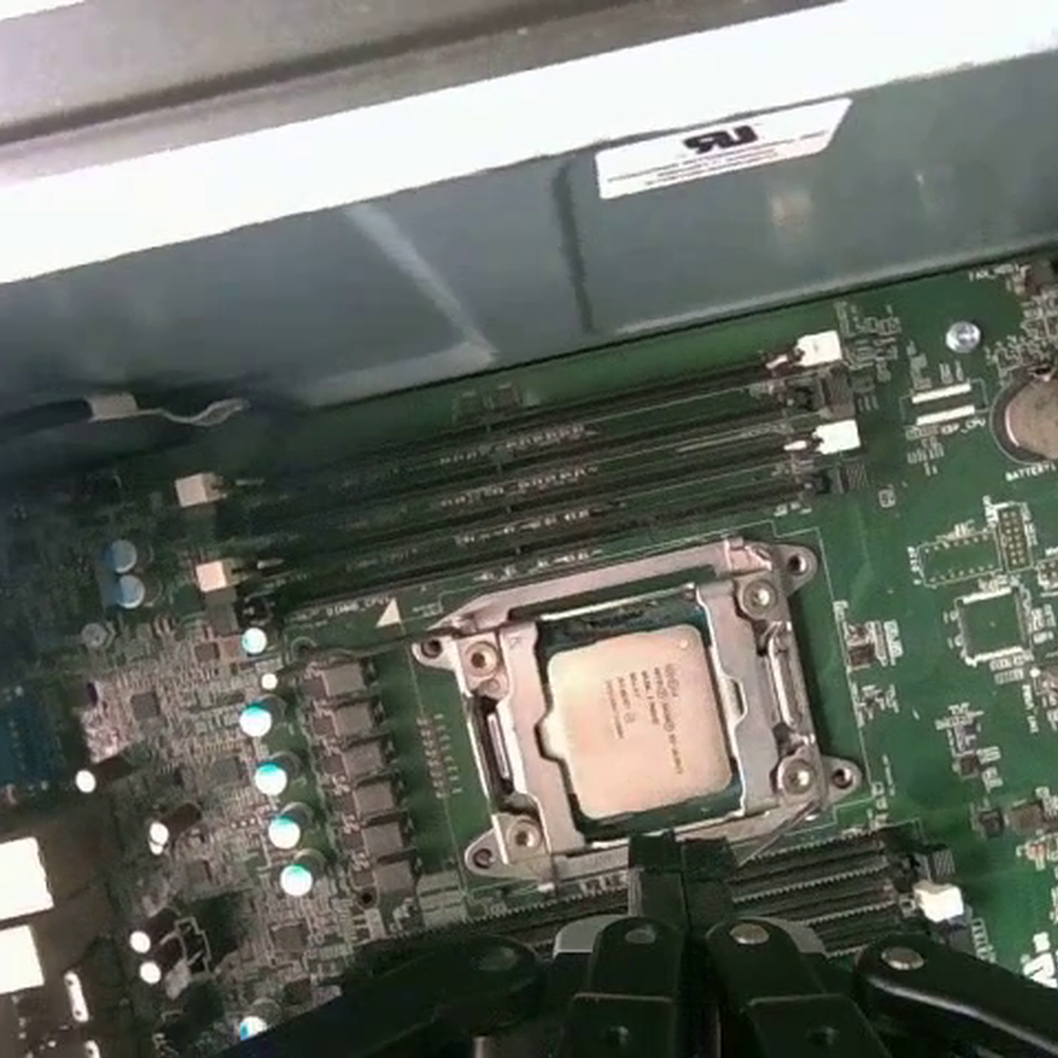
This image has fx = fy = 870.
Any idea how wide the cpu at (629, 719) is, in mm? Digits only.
44
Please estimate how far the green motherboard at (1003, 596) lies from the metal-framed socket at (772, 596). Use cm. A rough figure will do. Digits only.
6
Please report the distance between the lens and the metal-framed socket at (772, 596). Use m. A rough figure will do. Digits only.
0.21
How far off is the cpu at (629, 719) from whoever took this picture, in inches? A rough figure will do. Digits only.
8
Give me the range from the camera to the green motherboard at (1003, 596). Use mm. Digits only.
223
